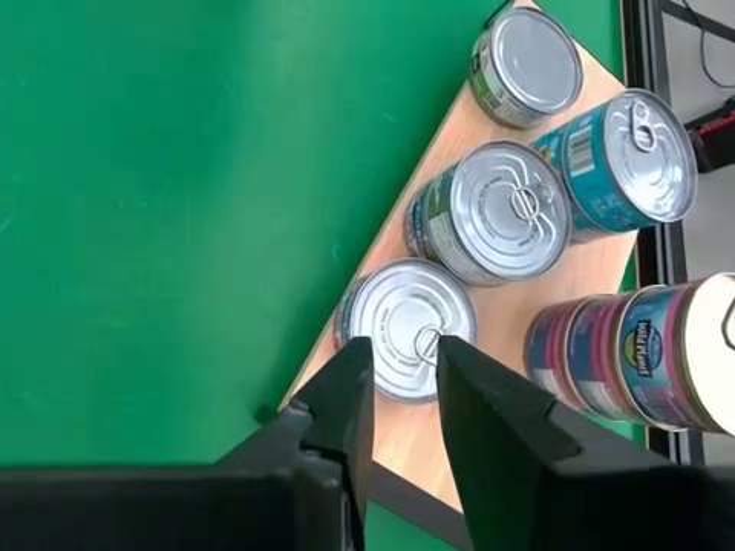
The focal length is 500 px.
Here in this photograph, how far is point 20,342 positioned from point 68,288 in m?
0.039

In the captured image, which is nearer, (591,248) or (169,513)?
(169,513)

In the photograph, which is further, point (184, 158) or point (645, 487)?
point (184, 158)

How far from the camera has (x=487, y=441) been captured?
0.258 ft

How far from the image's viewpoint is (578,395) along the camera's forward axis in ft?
1.059

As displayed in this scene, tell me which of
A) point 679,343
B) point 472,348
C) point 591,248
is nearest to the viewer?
point 472,348

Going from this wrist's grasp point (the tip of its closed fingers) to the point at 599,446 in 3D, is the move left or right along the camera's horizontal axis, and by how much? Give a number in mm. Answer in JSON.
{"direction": "right", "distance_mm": 22}

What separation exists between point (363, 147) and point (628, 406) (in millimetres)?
252

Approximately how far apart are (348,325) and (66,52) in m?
0.251

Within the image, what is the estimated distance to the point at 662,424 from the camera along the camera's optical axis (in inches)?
11.12

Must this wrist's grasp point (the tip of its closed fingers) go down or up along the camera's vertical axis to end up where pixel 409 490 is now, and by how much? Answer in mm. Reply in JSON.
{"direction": "down", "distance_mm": 118}

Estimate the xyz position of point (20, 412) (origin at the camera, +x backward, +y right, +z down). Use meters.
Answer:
(-0.273, -0.195, 0.077)

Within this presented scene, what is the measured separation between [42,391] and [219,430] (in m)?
0.104

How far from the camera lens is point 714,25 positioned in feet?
7.135

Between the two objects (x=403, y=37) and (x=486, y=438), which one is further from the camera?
(x=403, y=37)

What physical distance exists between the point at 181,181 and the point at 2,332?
5.41 inches

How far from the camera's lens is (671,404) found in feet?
0.861

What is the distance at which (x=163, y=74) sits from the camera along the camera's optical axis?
0.334m

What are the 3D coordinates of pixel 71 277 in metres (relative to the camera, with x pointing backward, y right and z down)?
(-0.293, -0.178, 0.001)

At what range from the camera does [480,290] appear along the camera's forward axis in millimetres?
357

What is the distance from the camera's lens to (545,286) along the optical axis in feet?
1.249

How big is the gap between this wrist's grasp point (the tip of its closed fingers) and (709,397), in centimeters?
21.9

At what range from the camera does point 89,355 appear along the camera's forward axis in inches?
11.44

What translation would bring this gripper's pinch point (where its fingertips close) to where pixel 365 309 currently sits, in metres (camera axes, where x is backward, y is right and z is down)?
(-0.176, -0.009, 0.001)

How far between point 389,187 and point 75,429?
0.267 m

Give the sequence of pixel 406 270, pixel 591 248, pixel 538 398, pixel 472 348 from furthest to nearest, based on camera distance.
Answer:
pixel 591 248 > pixel 406 270 > pixel 472 348 > pixel 538 398

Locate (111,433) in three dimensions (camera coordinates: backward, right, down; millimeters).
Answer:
(-289, -151, 94)
